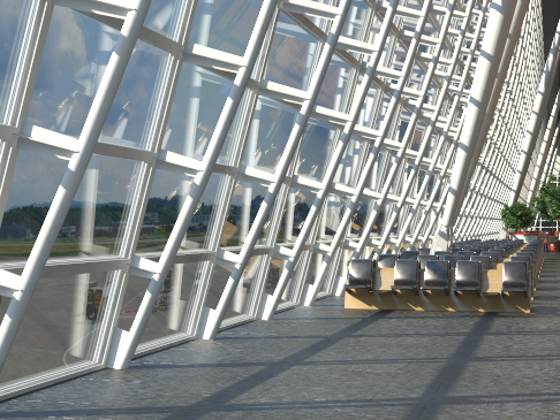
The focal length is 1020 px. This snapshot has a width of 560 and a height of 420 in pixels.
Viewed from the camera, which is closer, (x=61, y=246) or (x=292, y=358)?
(x=61, y=246)

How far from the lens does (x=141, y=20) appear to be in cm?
762

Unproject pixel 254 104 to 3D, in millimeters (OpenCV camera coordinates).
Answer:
(-318, -1342, 13013)

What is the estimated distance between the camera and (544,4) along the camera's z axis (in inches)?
2235

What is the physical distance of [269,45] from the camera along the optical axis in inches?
511

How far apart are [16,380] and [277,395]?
226 cm

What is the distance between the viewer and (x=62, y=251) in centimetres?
924

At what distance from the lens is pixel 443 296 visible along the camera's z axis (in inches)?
690

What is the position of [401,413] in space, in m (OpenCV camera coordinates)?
(0.97, 1.62, 7.99)

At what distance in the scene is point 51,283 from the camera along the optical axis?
9191 millimetres

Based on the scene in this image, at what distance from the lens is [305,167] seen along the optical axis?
1665 cm

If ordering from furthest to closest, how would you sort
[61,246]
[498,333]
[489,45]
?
[489,45] > [498,333] > [61,246]

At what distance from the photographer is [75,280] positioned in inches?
380

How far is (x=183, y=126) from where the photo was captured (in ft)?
36.7

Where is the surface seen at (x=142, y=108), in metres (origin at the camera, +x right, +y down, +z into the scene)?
(-1.32, -0.98, 10.05)

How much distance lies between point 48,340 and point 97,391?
0.72 m

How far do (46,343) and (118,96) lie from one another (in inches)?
92.2

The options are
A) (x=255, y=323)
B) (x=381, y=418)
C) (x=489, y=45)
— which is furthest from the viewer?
(x=489, y=45)

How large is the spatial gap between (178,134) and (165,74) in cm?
91

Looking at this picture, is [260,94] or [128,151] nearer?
[128,151]

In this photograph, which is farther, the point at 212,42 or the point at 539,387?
the point at 212,42

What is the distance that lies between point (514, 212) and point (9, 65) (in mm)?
49158

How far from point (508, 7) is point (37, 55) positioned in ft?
58.2
